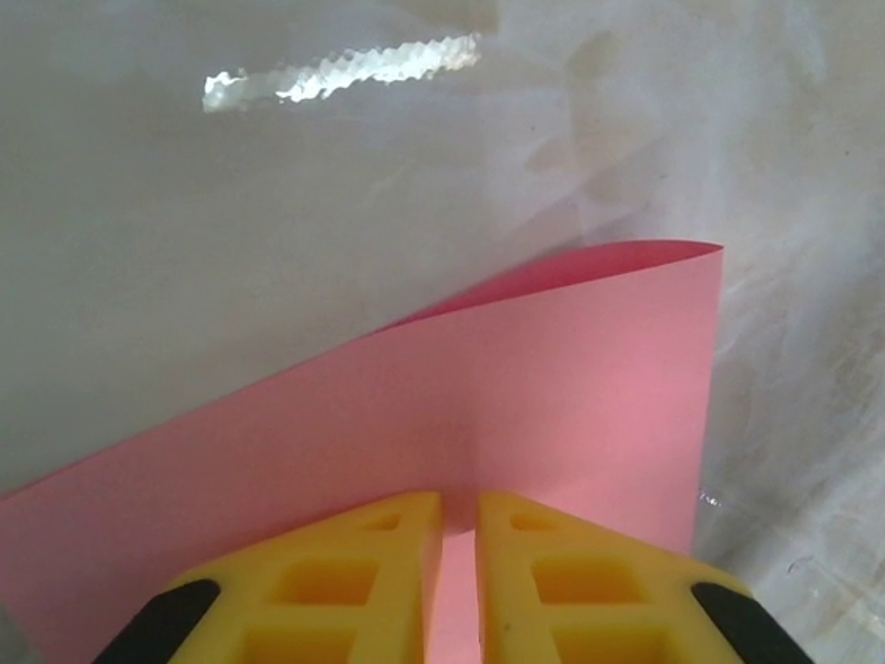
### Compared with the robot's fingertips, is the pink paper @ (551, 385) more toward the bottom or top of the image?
Top

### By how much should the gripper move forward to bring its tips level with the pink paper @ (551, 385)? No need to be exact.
Approximately 1 cm

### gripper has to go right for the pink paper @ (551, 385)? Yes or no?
Yes

